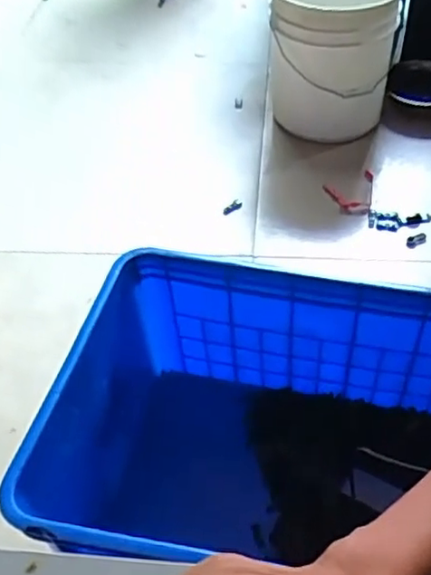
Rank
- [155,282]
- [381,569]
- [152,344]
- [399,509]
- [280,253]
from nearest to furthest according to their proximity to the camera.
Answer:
1. [381,569]
2. [399,509]
3. [155,282]
4. [152,344]
5. [280,253]

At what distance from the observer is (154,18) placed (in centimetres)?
235.7

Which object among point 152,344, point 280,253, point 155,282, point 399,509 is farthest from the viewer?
point 280,253

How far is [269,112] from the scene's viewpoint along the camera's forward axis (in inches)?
69.81

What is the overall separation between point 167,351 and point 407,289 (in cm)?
44.0

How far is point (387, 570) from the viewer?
31.0 centimetres

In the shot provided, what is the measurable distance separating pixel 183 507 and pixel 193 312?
298 mm

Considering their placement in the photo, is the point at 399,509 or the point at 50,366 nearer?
the point at 399,509

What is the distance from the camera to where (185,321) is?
991 millimetres

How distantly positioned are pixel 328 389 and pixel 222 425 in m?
0.189

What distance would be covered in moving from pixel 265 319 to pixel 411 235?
583 mm

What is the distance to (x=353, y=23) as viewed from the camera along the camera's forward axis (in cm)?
132.1

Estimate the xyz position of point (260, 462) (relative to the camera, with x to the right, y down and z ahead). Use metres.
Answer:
(0.074, 0.283, 0.977)

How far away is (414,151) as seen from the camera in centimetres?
150.0

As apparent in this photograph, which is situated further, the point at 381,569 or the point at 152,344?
the point at 152,344

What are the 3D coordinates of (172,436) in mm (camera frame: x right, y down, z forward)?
(-66, 238, 975)

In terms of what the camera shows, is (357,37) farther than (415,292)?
Yes

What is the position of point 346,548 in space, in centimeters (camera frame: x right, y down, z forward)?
(7.2, 14.4, 32.7)

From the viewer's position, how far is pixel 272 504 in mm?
940

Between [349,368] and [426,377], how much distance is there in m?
0.123

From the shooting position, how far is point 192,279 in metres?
0.900

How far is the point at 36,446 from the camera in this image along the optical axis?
71.3 centimetres

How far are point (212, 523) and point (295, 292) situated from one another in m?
0.381
